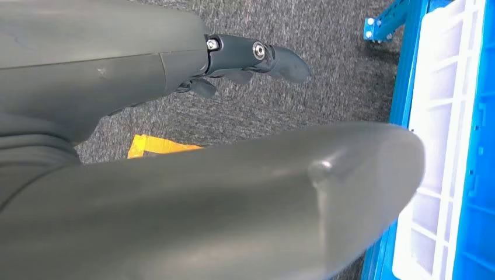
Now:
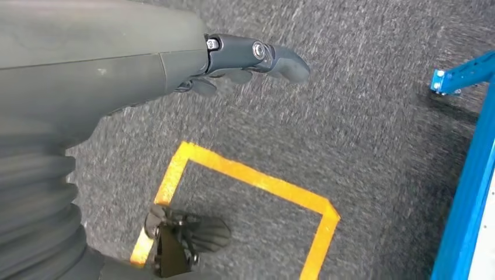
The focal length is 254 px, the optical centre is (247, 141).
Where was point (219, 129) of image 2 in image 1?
[168, 116]
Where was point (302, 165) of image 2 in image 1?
[255, 136]
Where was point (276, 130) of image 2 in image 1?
[224, 107]
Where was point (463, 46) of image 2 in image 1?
out of view
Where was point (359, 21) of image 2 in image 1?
out of view
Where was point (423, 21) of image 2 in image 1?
out of view
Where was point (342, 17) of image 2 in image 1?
out of view
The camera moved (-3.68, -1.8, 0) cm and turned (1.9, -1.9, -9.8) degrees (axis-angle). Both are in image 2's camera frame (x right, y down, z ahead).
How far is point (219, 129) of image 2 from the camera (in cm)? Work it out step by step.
Same point in image 1: (168, 116)
Lens distortion: small
Without the rotation = (168, 116) rotated by (-1.9, 1.9, 9.8) degrees = (182, 112)
Disparity in x = 182 - 219 = -37 px
Pixels from centre = 182 - 247 = -65 px
Depth = (focal length × move right - pixels from centre × move ahead) / disparity = (254 × (-3.68) - (-65) × 0) / (-37) = (-934.72 - 0) / (-37) = -934.72 / (-37) = 25.3 cm
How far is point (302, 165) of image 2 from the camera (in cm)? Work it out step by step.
Same point in image 1: (255, 136)
Lens distortion: small
Without the rotation = (255, 136) rotated by (-1.9, 1.9, 9.8) degrees = (263, 147)
Disparity in x = 263 - 302 = -39 px
Pixels from centre = 263 - 247 = 16 px
Depth = (focal length × move right - pixels from centre × move ahead) / disparity = (254 × (-3.68) - 16 × 0) / (-39) = (-934.72 - 0) / (-39) = -934.72 / (-39) = 24.0 cm
